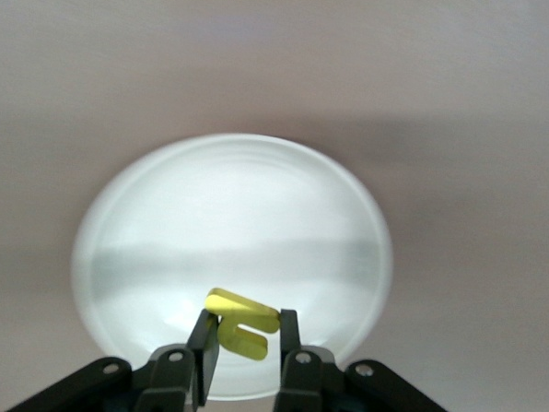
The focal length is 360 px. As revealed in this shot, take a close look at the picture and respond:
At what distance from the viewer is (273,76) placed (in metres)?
0.213

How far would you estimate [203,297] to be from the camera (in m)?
0.257

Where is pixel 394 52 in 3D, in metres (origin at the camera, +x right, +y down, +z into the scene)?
(0.074, -0.094, 0.216)

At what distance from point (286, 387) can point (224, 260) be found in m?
0.153

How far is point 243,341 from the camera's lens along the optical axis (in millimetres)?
149

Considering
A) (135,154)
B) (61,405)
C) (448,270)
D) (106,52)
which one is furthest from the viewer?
(448,270)

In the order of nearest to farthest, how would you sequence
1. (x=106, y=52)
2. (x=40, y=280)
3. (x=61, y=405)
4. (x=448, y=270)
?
(x=61, y=405)
(x=106, y=52)
(x=40, y=280)
(x=448, y=270)

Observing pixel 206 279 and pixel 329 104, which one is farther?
pixel 206 279

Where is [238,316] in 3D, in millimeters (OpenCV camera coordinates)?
(-15, 46, 148)

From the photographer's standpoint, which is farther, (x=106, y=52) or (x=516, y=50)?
(x=516, y=50)

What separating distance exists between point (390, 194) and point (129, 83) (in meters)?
0.182

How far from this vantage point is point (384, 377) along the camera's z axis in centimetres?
10.7

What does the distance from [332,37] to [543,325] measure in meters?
0.302

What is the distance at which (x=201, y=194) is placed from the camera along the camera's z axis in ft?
0.753

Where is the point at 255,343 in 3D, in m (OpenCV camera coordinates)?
(-0.008, 0.058, 0.150)

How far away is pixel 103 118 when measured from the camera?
0.211 metres

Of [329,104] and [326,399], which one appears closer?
[326,399]

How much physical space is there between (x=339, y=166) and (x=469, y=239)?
0.425ft

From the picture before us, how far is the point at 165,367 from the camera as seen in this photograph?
11.4 cm

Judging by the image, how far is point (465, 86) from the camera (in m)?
0.228

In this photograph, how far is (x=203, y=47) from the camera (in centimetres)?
20.3

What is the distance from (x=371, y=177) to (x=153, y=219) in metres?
0.148

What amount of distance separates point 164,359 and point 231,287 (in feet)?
0.461
